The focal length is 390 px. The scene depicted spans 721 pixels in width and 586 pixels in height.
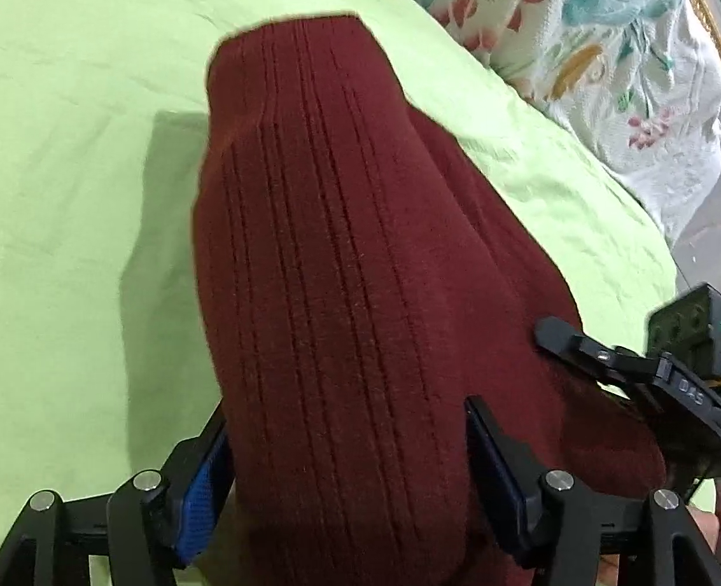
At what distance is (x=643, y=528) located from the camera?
2.21 inches

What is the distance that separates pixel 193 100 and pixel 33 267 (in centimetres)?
11.9

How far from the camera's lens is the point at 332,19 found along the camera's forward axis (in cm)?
14.8

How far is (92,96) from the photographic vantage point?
0.453 ft

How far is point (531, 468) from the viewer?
0.252 ft

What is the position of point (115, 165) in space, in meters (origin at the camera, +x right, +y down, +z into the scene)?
(-0.103, -0.054, 0.136)

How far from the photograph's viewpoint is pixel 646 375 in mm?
148

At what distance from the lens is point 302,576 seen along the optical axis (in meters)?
0.073

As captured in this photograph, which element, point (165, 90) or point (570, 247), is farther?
point (570, 247)

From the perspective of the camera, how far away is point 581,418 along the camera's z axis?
18.0cm

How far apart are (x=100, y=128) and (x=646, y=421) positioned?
1.032ft

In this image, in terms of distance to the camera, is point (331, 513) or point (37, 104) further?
point (37, 104)

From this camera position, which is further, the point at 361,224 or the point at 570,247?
the point at 570,247

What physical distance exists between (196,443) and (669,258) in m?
1.063

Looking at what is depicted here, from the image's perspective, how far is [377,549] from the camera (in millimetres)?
73

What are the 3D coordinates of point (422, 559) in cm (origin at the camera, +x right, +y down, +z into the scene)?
(1.4, 6.0, 7.4)

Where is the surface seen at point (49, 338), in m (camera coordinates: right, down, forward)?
(-0.102, 0.015, 0.099)

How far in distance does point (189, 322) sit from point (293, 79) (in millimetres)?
95

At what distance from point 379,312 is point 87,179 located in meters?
0.130

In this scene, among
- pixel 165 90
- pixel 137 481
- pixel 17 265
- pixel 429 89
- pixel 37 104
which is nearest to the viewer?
pixel 137 481

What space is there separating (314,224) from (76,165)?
0.113 metres

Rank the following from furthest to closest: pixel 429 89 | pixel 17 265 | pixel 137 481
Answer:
pixel 429 89 → pixel 17 265 → pixel 137 481

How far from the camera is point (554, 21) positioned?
40.0 centimetres
